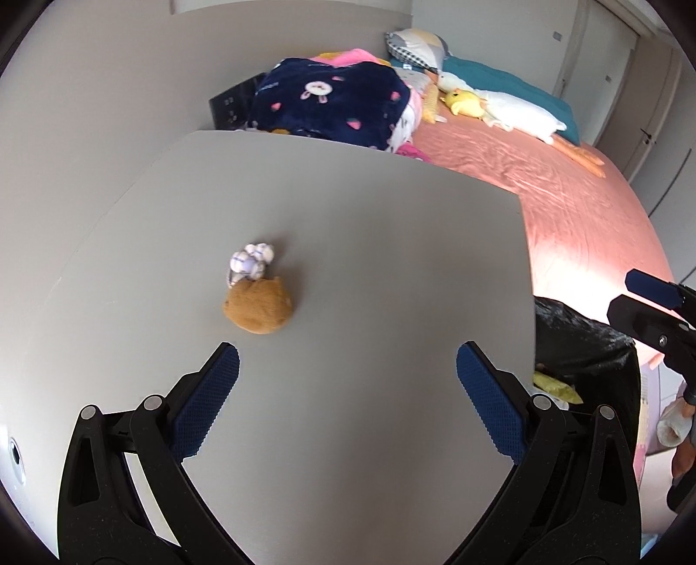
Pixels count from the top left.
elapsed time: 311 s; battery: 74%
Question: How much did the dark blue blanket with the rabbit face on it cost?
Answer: The photo can't show what the blanket cost.

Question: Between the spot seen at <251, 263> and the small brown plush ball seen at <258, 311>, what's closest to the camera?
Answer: small brown plush ball

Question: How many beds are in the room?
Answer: One bed

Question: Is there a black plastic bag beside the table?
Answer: Yes, a black plastic bag is beside the table's right edge.

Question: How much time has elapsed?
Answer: 311 s

